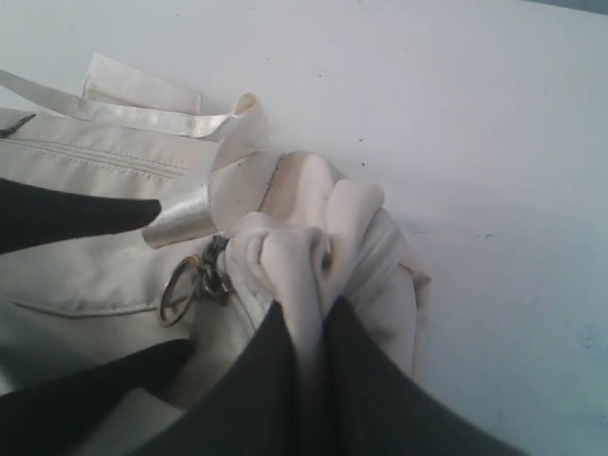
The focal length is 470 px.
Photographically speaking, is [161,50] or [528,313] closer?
[528,313]

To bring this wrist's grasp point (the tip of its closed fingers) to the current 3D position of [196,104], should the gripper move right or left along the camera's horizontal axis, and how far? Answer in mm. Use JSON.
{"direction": "left", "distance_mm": 91}

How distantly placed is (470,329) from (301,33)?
29.5 cm

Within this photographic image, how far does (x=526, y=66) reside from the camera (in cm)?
40.9

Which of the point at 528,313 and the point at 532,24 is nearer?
the point at 528,313

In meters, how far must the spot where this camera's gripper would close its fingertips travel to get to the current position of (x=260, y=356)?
0.03

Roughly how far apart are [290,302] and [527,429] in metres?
0.27

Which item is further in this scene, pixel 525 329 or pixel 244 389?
pixel 525 329

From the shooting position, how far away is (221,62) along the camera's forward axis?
1.406ft

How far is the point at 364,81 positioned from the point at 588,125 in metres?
0.18

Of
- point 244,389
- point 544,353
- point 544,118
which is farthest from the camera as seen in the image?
point 544,118

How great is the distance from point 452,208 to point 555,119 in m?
0.12

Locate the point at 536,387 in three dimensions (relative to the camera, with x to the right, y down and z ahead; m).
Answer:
(0.150, 0.115, 0.305)

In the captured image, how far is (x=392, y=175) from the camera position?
1.222 feet

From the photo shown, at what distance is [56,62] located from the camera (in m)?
0.44

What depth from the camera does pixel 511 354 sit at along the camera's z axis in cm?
31.4

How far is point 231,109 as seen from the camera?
0.41 m

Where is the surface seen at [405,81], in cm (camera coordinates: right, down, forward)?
(8.9, -11.1, 41.0)

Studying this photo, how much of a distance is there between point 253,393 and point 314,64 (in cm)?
38.2

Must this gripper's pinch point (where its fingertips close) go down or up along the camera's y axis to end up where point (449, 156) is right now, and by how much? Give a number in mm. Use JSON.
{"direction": "up", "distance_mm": 76}

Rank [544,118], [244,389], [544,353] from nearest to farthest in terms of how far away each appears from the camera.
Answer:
[244,389] → [544,353] → [544,118]

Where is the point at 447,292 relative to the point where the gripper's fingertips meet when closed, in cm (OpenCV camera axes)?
(10.1, 2.6, 21.2)

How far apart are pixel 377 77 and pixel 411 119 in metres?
0.05

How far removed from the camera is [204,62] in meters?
0.43

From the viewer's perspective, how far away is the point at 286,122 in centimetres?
39.8

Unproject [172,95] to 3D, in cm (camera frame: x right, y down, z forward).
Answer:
(-10.8, -9.4, 39.0)

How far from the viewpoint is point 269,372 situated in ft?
0.27
